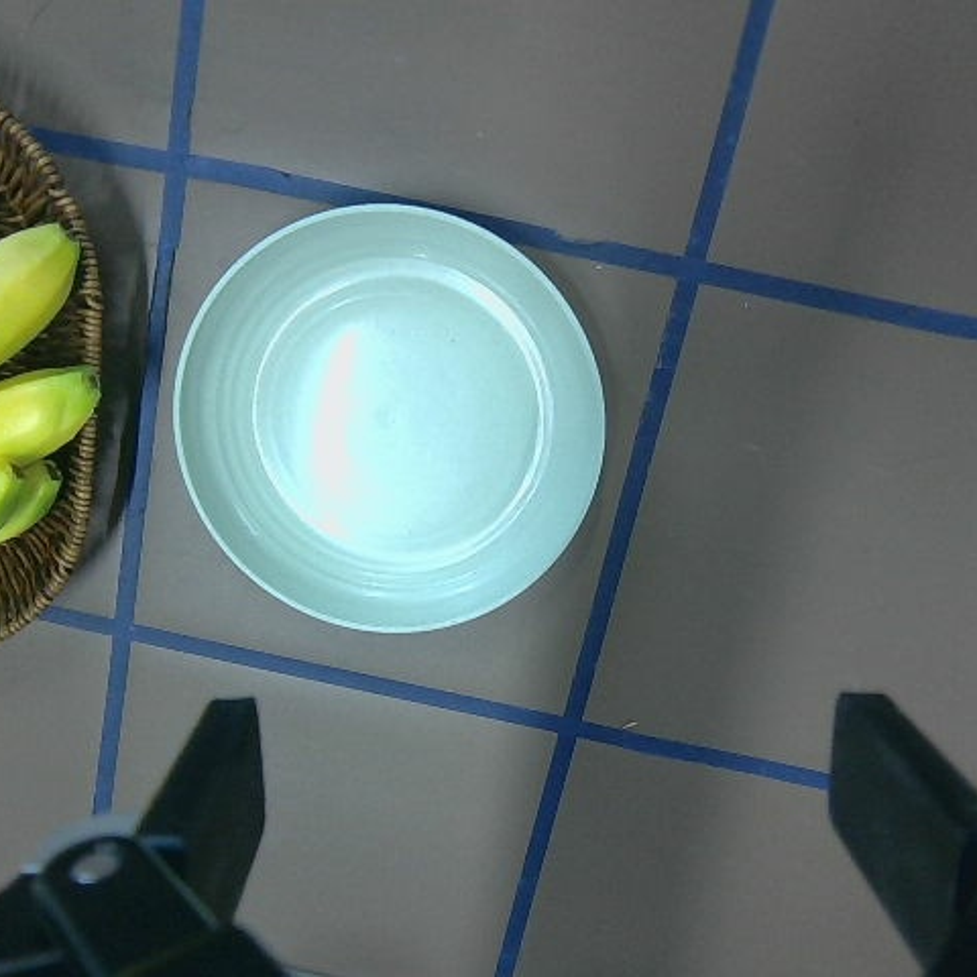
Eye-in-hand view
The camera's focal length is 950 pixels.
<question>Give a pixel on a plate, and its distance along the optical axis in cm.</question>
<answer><389, 416>, 44.8 cm</answer>
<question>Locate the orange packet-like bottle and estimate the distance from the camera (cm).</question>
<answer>Not found.</answer>
